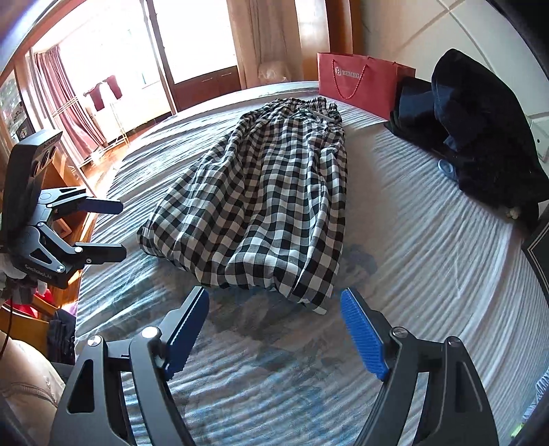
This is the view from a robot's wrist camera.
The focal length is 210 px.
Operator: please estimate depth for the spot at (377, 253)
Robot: 196 millimeters
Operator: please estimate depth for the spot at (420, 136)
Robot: 283 millimeters
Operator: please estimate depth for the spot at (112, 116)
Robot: 2416 millimeters
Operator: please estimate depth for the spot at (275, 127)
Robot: 323 millimeters
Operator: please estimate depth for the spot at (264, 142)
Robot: 307 millimeters
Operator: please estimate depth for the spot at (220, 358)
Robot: 152 millimeters
